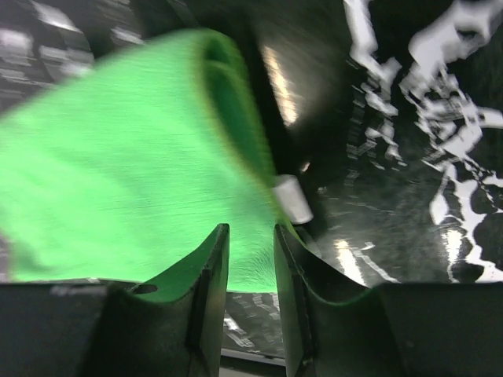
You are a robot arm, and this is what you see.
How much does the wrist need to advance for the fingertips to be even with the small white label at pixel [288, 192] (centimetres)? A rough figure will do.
2cm.
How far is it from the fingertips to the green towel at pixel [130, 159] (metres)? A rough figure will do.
0.08m.
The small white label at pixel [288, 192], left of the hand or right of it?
Right.
